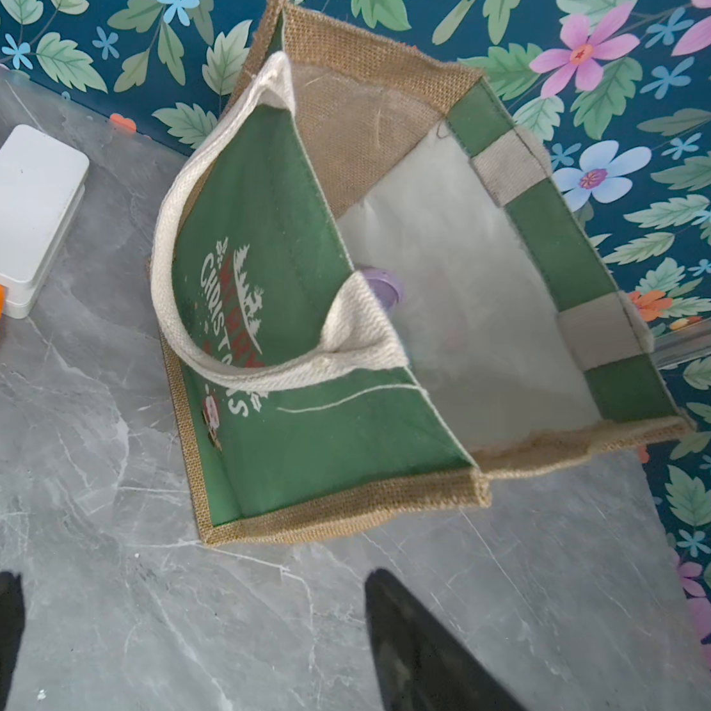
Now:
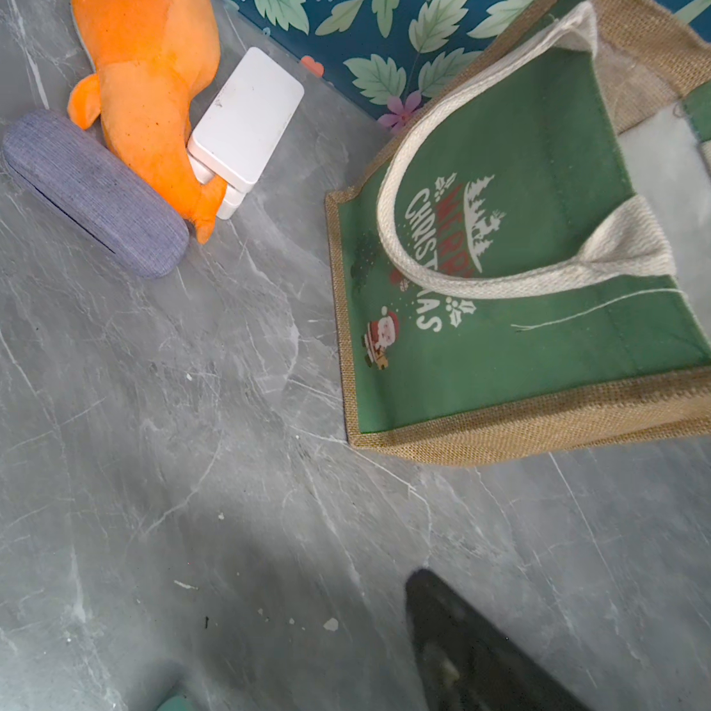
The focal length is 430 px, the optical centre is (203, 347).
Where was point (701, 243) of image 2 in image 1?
[495, 259]
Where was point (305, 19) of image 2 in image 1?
[99, 78]
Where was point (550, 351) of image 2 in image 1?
[334, 442]
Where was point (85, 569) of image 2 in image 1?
out of view
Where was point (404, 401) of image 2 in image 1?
[241, 490]
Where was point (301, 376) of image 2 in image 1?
[135, 479]
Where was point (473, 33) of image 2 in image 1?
hidden
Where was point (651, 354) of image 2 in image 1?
[413, 449]
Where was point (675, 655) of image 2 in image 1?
[593, 653]
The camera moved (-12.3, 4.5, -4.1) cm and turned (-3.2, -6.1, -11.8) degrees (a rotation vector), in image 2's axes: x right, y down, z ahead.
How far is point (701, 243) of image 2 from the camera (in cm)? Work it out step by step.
In image 1: (495, 259)
Lens distortion: small
With the camera's turn undone = (495, 259) rotated by (3.2, 6.1, 11.8) degrees = (587, 298)
Parallax in x = 587 − 701 = -114 px
Pixels from centre = 587 − 203 = 384 px
Depth = (focal length × move right − pixels from centre × move ahead) ÷ parallax = (430 × (-12.3) − 384 × (-4.1)) ÷ (-114) = (-5289 − (-1574.4)) ÷ (-114) = -3714.6 ÷ (-114) = 32.6 cm
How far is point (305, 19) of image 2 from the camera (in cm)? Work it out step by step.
In image 1: (99, 78)
Lens distortion: small, but non-square pixels can throw off triangulation
Depth ≈ 50.3 cm
